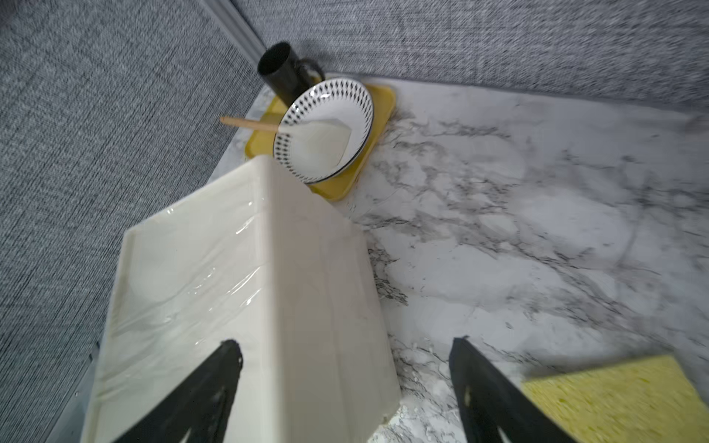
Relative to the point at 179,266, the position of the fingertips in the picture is lower.
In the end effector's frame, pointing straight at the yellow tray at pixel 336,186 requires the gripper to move down.
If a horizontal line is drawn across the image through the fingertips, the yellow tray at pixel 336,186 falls above it.
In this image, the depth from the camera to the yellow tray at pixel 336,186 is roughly 424 mm.
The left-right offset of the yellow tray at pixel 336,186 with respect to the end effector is 19 mm to the left.
